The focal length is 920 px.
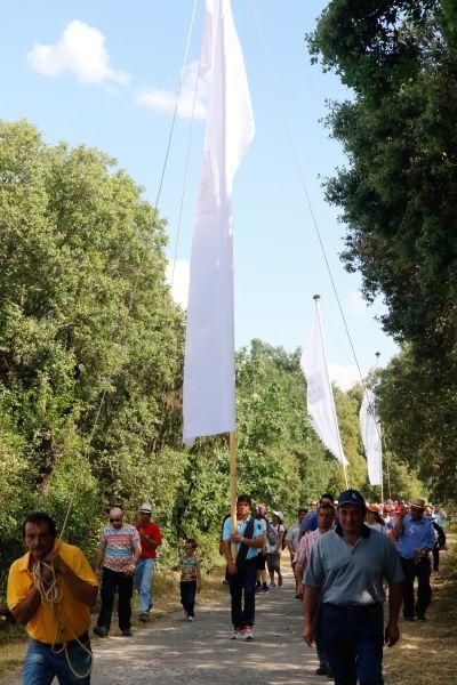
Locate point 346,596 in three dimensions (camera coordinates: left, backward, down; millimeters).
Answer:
(-793, -6199, 1706)

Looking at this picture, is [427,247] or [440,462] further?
[440,462]

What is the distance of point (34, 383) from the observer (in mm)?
29594

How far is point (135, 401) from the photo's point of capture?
32500 mm

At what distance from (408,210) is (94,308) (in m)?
20.3

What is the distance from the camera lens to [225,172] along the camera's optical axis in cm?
1108

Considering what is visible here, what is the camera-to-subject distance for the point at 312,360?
70.8 ft

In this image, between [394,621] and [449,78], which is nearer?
[394,621]

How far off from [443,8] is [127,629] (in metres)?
9.39

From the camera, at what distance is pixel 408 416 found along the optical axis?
2611 cm

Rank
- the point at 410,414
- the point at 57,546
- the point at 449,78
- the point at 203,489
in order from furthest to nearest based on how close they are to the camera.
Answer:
the point at 203,489
the point at 410,414
the point at 449,78
the point at 57,546

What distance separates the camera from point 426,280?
42.7ft

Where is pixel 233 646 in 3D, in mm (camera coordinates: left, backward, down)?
(-67, -12094, 3985)

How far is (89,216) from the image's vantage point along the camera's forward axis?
1288 inches

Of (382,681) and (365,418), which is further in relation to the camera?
(365,418)

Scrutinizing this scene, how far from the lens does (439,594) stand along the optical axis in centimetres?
1959

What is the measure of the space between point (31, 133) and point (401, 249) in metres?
22.3

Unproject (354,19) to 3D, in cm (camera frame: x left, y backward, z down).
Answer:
(-160, -1174, -410)

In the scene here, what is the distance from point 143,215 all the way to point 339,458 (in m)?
20.6

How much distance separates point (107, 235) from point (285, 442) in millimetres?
20300

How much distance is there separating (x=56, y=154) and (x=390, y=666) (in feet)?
89.2

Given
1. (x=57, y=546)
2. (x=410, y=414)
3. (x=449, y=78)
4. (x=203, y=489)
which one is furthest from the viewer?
(x=203, y=489)

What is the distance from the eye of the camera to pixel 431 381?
71.6 feet
